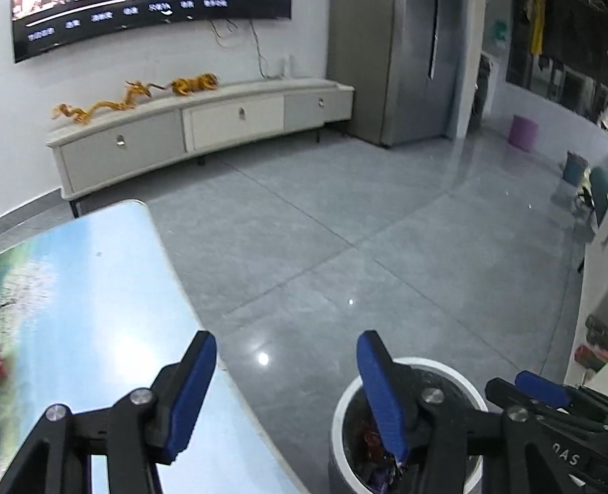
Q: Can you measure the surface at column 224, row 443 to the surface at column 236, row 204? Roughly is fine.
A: 118 cm.
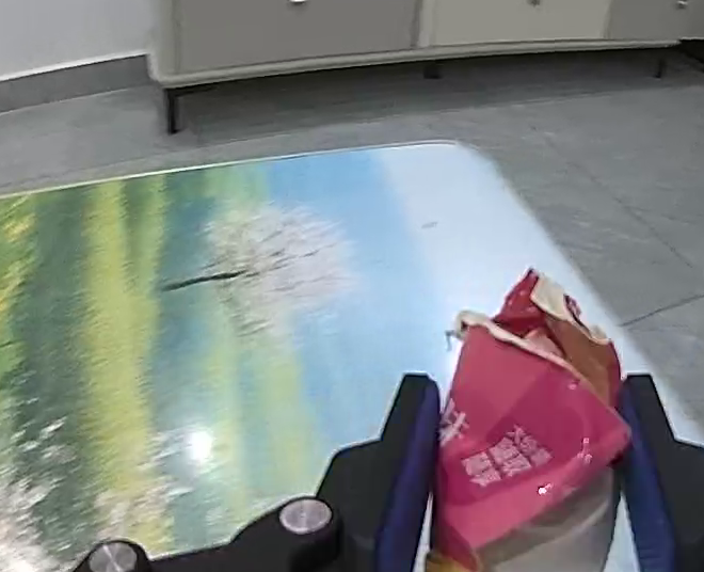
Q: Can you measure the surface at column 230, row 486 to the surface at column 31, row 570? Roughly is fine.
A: 11 cm.
